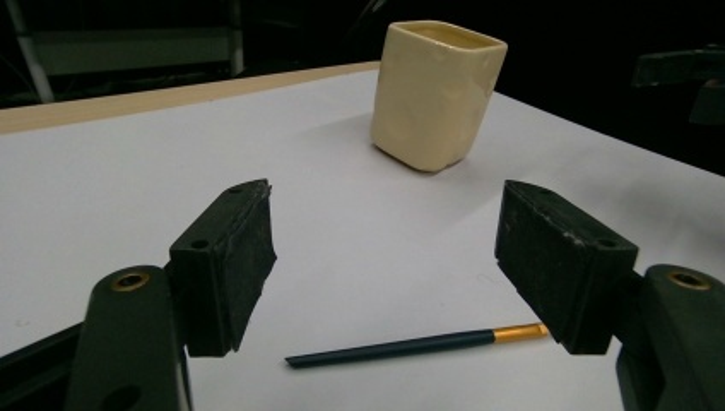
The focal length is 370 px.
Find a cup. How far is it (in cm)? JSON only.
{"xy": [442, 62], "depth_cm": 27.3}
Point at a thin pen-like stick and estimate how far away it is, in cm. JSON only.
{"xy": [469, 338], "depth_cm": 19.1}
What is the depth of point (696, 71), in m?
0.28
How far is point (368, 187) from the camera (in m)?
0.30
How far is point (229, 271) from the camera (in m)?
0.08
